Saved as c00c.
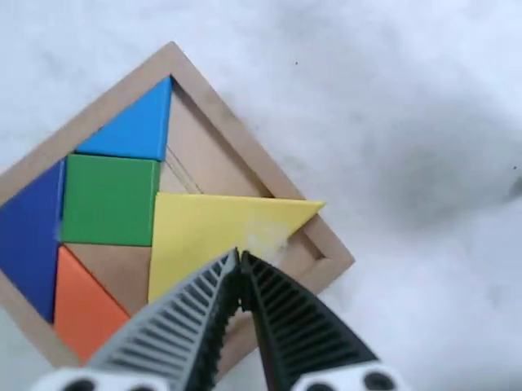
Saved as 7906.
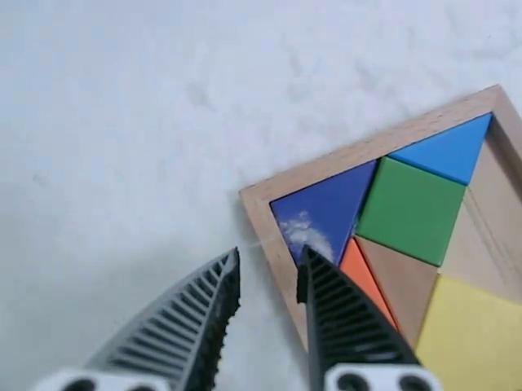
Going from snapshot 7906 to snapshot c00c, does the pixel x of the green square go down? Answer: yes
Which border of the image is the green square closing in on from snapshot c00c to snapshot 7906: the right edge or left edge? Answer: right edge
